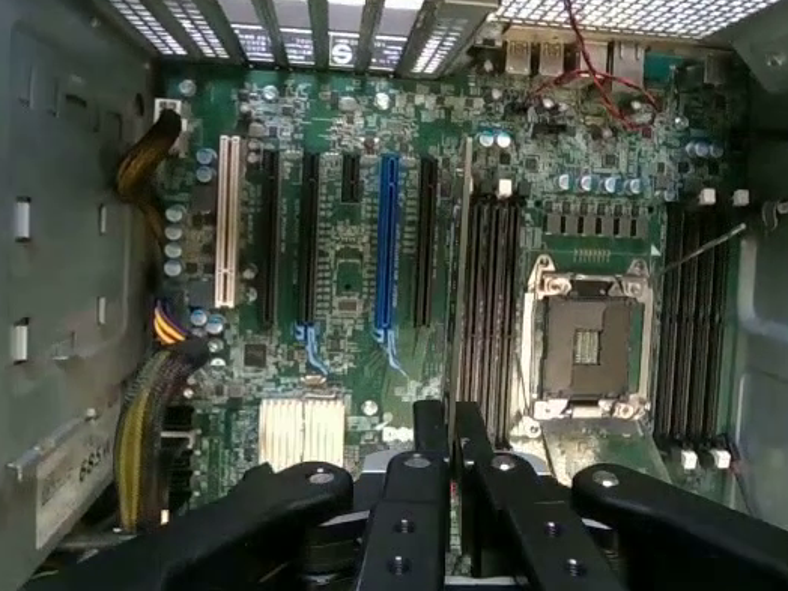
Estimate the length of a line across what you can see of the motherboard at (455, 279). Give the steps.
Physical span: about 27.2 cm
Endpoints: (161, 288), (657, 273)
Span in the image = sqrt((657 - 161)^2 + (288 - 273)^2) = 496 px
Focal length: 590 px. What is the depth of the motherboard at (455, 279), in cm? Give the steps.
Depth = focal length * physical span / span in the image = 590 * 27.2 / 496 = 32.4 cm
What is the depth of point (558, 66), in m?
0.309
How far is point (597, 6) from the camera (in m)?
0.259
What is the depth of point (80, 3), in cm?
21.5
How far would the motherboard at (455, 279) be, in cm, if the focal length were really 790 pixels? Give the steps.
Depth = focal length * physical span / span in the image = 790 * 27.2 / 496 = 43.3 cm
